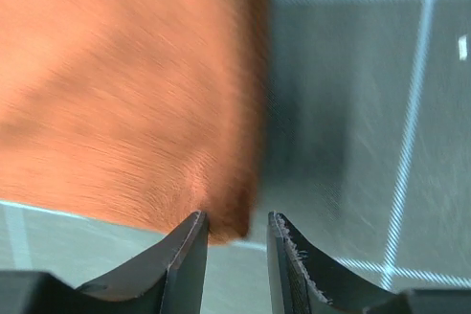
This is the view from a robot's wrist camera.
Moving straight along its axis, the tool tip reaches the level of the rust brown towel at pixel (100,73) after 6.6 cm.
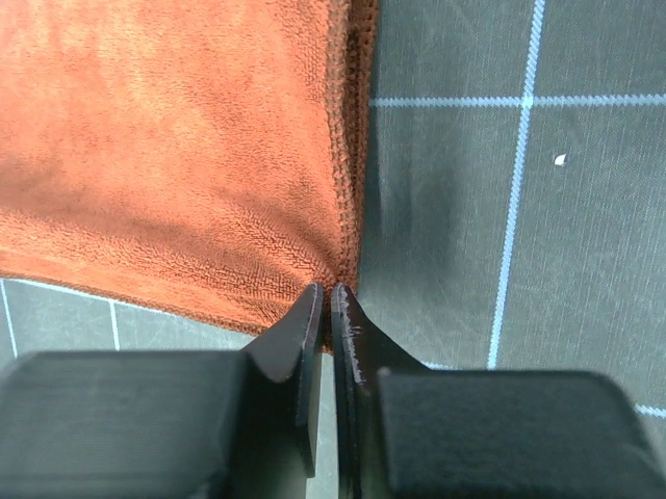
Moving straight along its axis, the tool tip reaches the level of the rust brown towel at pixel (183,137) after 7.4 cm.
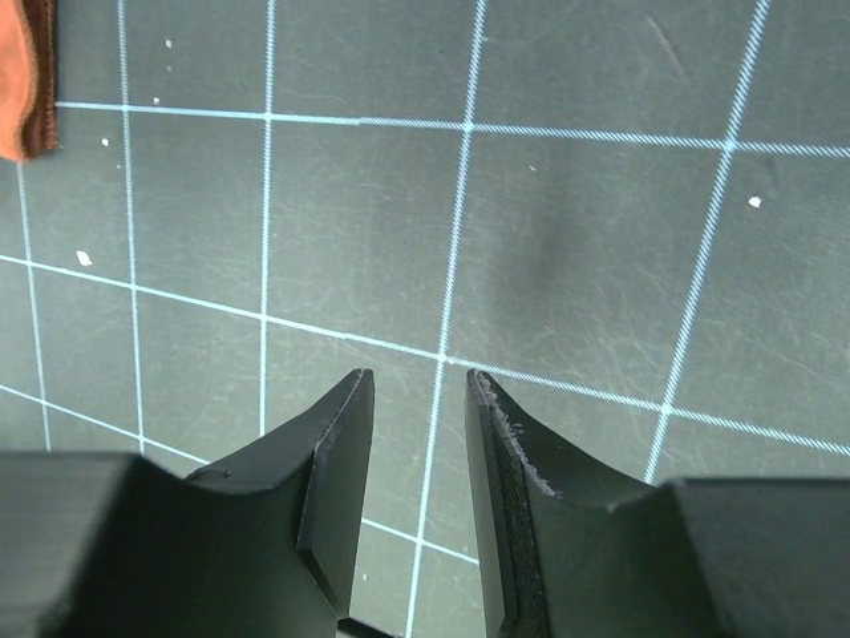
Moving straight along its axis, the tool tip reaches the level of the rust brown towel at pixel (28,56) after 23.4 cm.
